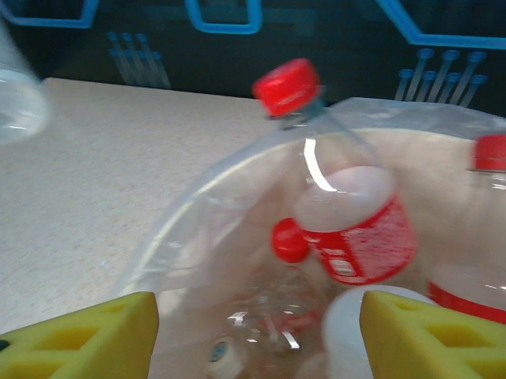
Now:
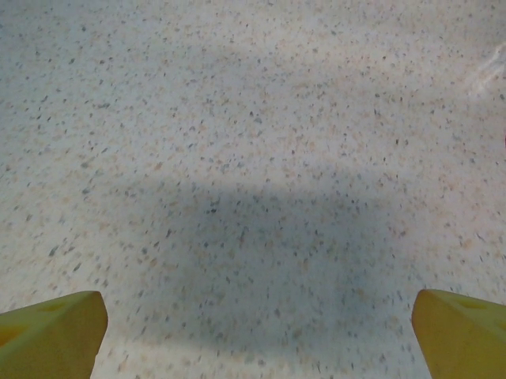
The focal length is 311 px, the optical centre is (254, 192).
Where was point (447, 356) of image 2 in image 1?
on the gripper
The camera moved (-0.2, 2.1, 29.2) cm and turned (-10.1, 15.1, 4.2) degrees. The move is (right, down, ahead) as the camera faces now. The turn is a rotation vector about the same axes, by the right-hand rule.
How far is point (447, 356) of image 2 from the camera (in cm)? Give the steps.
Same point in image 1: it moves with the camera, so can't triangulate
Estimated depth: about 7.8 cm
